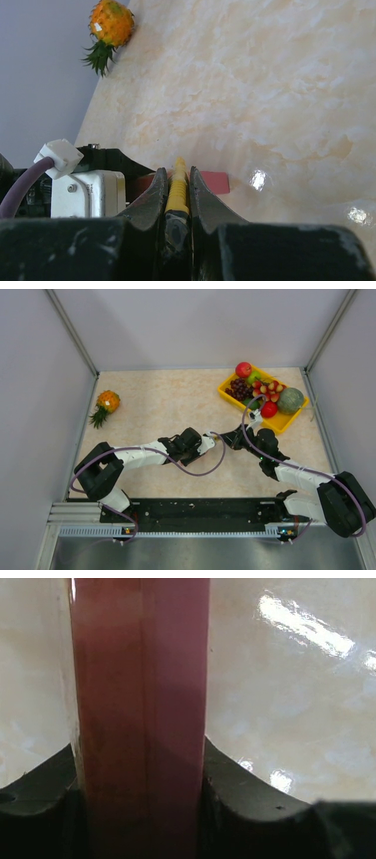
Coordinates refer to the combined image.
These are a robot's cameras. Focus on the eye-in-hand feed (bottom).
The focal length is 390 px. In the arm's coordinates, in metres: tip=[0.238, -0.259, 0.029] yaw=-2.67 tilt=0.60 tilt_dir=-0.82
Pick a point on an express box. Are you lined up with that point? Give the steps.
Express box: at (138, 636)
Where the gripper would land if lowered vertically: (151, 709)
Error right in the picture ≈ 0.013 m (measured in the arm's xy plane; from this camera angle, the point appears left of the landing spot)
Error up in the picture ≈ 0.050 m
Picture right, in the arm's axes = (cos(yaw), sin(yaw)) = (cos(-2.67), sin(-2.67)) = (-0.891, -0.454)
Picture up, in the arm's axes = (-sin(yaw), cos(yaw)) = (0.454, -0.891)
Move = error right × picture right + error up × picture up = 0.013 × (-0.891, -0.454) + 0.050 × (0.454, -0.891) = (0.011, -0.050) m
Goal = tip + move = (0.238, -0.259) + (0.011, -0.050) = (0.249, -0.309) m
Distance to move = √(0.011² + (-0.050)²) = 0.051 m
Lined up (within 0.02 m)? 0.051 ≥ 0.02, so no
